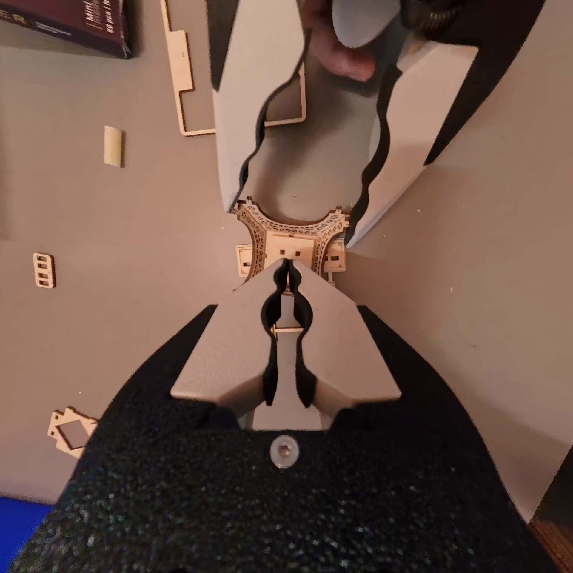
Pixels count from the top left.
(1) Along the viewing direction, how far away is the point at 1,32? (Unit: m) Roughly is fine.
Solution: 0.17 metres
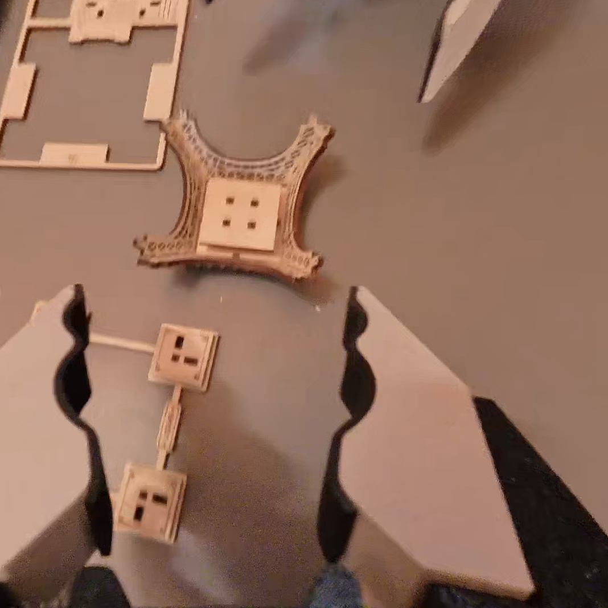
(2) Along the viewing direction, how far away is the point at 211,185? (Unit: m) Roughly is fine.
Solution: 0.20 metres
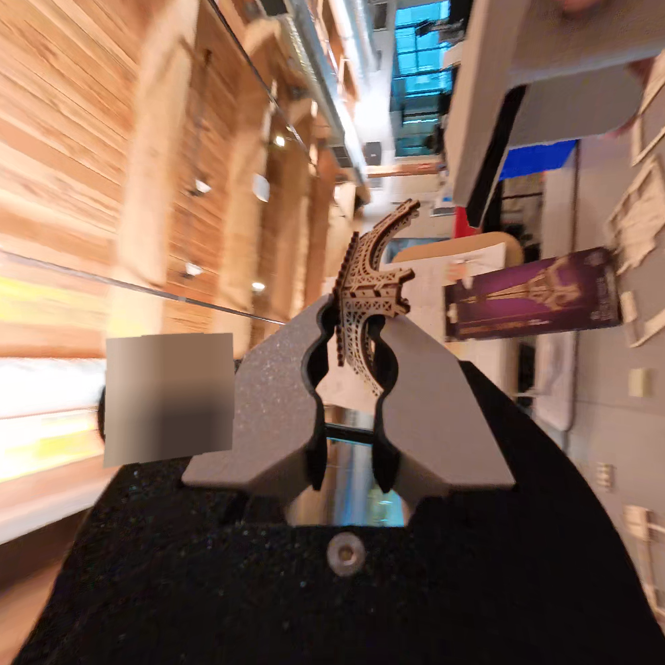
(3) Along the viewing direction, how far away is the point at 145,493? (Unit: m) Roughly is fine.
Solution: 0.06 metres
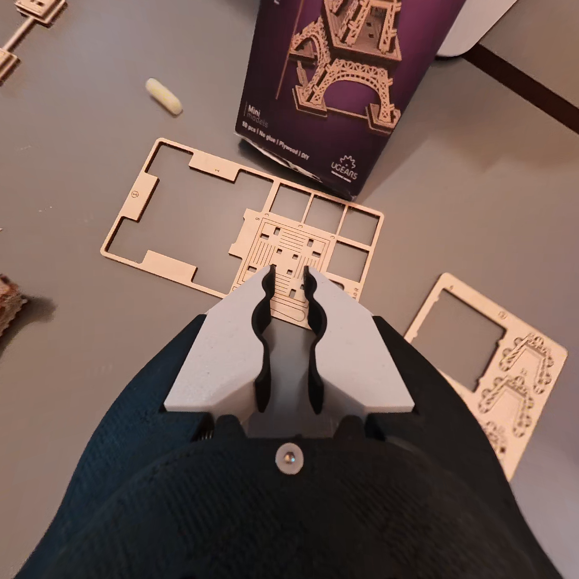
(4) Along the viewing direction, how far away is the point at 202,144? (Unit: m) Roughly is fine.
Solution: 0.17 metres
